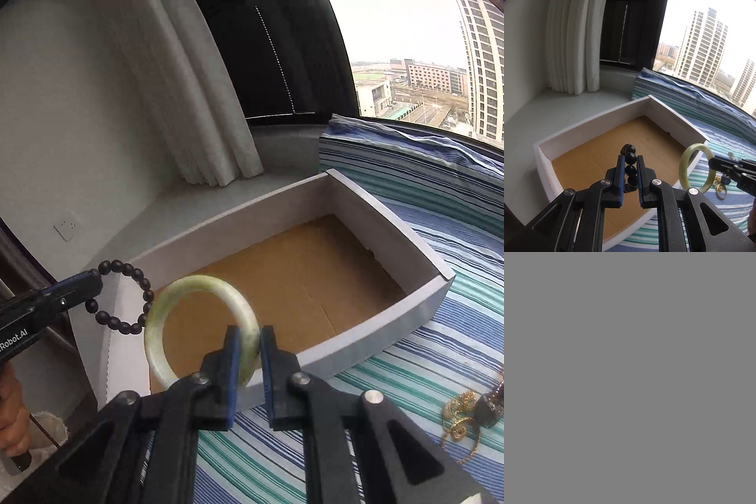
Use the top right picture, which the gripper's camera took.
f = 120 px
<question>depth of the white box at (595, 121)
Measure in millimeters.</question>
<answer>Approximately 374 mm</answer>
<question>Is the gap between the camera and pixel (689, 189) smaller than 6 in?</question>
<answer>Yes</answer>
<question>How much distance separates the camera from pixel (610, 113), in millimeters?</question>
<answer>Approximately 398 mm</answer>
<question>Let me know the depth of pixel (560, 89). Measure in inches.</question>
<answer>Approximately 24.6 in</answer>
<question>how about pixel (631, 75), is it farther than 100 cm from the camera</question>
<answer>No</answer>
